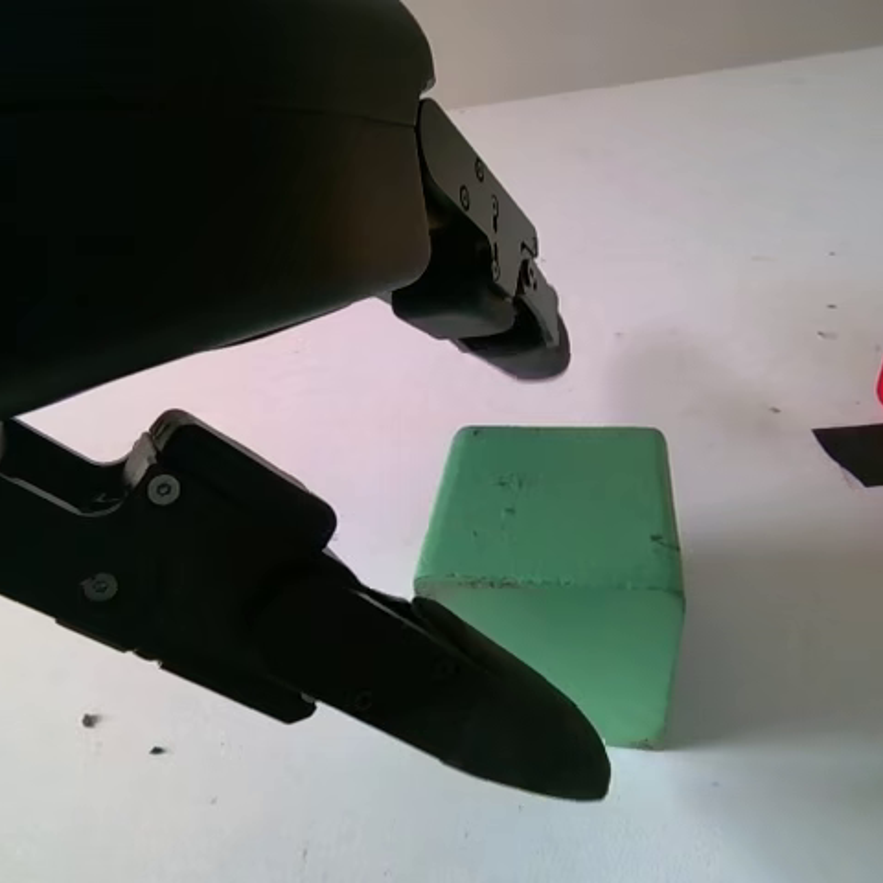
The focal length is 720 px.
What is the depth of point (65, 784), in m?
0.17
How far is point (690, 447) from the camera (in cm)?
22.7
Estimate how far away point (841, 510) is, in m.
0.20
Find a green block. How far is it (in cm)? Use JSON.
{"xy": [550, 550], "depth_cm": 13.1}
